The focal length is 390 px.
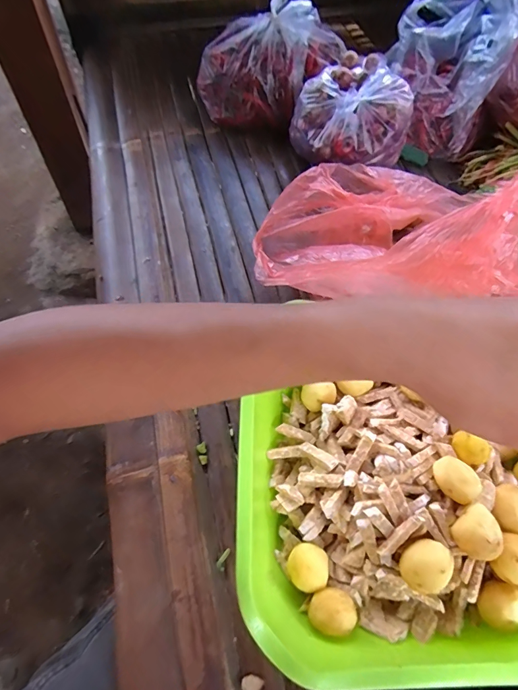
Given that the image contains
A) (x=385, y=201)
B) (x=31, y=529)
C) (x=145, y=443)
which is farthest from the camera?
(x=31, y=529)

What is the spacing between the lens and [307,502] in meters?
0.314

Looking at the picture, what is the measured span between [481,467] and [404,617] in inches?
5.06

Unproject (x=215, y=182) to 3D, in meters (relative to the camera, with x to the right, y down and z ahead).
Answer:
(-0.065, -0.243, 0.586)

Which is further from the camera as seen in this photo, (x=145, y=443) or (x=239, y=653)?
(x=145, y=443)

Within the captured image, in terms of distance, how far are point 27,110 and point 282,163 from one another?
0.688 metres

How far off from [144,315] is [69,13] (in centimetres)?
93.6

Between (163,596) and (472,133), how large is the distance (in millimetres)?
734

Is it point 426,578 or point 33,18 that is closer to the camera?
point 426,578

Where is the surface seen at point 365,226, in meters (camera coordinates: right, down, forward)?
(0.113, -0.126, 0.415)

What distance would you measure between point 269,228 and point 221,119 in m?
0.302

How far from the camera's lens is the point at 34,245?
4.162 ft

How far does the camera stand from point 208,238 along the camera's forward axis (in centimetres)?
52.7

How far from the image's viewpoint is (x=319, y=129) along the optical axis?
531 millimetres

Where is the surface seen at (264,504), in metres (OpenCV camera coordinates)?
(0.004, 0.133, 0.321)

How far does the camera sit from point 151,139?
2.056 feet

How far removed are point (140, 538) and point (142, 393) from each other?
0.667 ft

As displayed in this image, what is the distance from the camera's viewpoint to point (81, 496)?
3.019 ft

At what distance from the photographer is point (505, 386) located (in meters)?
0.160

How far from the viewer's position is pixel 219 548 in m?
0.342

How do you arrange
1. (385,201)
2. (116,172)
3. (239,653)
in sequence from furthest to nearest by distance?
(116,172) → (385,201) → (239,653)

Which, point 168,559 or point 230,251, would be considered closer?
point 168,559

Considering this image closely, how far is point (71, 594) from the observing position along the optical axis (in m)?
0.808
